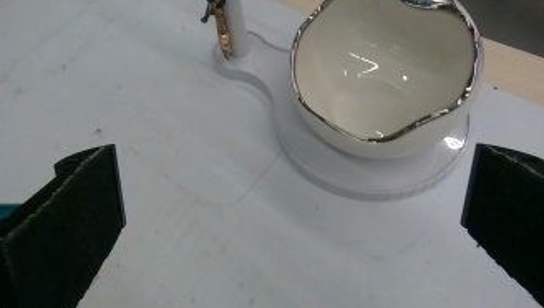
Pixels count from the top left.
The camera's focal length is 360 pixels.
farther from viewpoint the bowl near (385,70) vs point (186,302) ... the bowl near (385,70)
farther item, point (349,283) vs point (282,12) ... point (282,12)
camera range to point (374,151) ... 254 mm
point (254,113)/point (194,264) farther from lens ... point (254,113)
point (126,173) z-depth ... 325 mm
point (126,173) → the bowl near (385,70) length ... 247 mm
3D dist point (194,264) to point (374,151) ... 160 mm
